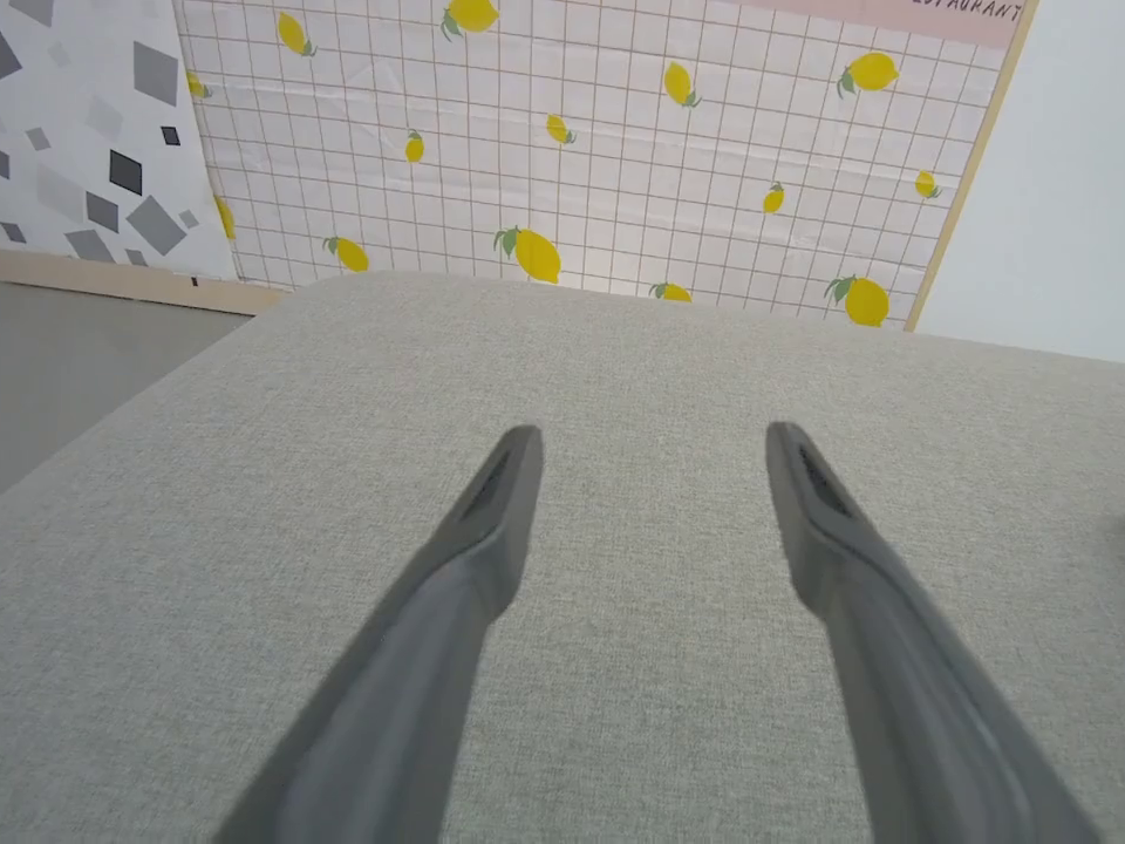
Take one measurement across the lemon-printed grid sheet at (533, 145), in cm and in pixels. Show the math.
Physical size ~ 125.8 cm
Edge pixels: (201, 125), (961, 173)
Size in pixels = sqrt((961 - 201)**2 + (173 - 125)**2) = 762 px
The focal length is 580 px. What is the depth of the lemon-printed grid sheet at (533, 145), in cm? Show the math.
Distance = focal length * physical size / size in pixels = 580 * 125.8 / 762 = 95.8 cm
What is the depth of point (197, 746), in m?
0.185
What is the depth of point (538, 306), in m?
0.481
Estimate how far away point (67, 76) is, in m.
0.901
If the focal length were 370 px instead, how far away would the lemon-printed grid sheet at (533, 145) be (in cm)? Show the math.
Distance = focal length * physical size / size in pixels = 370 * 125.8 / 762 = 61.1 cm
